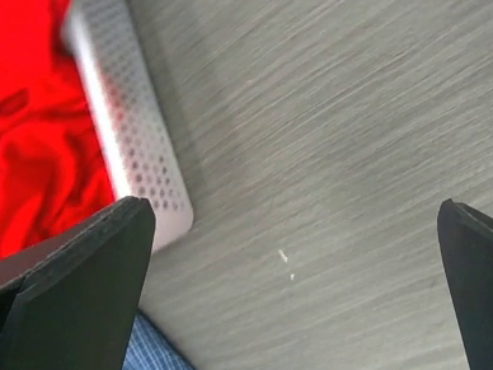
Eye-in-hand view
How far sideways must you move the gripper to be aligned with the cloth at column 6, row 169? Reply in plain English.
For the fingers to line up with the cloth at column 6, row 169, the hand should shift 21.0 cm to the left.
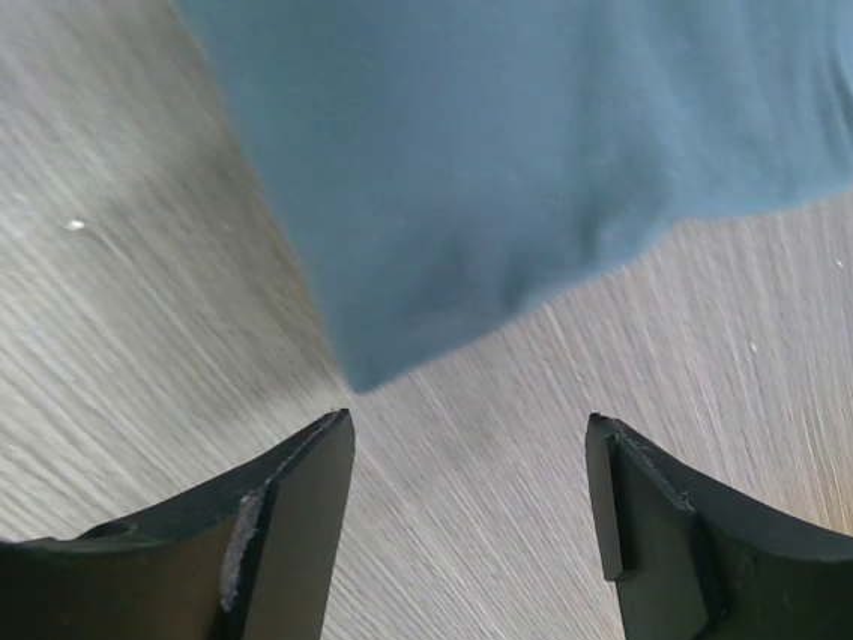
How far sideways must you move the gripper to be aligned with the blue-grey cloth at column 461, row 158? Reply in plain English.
For the fingers to line up with the blue-grey cloth, the hand should shift 0.3 cm to the left.
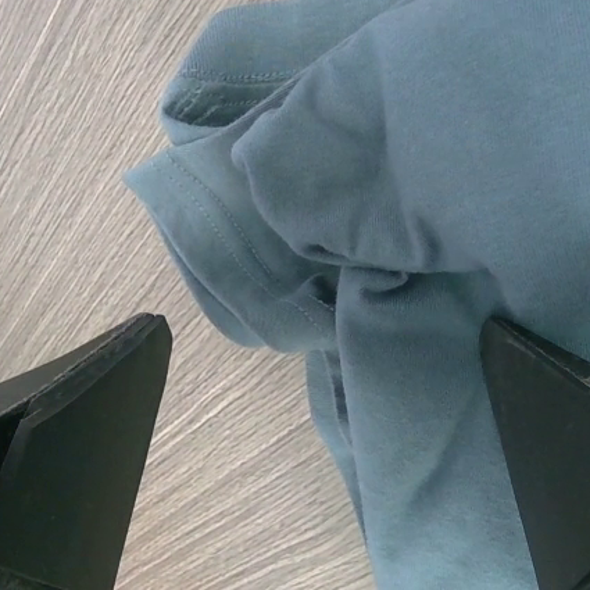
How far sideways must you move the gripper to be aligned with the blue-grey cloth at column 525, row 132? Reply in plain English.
For the fingers to line up with the blue-grey cloth, the hand should shift 4.5 cm to the right.
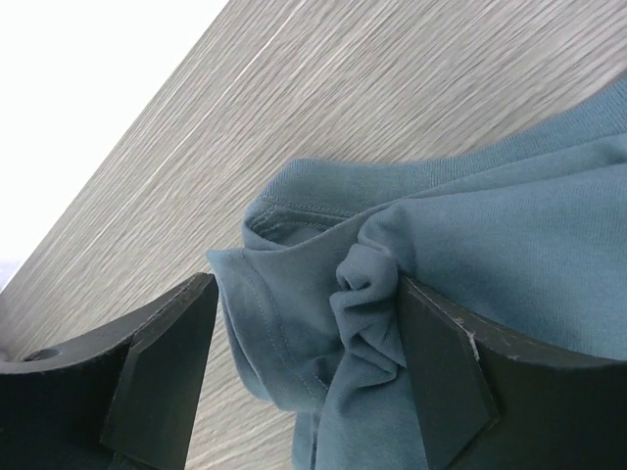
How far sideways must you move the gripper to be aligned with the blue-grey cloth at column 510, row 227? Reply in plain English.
For the fingers to line up with the blue-grey cloth, the hand should shift 6.9 cm to the right.
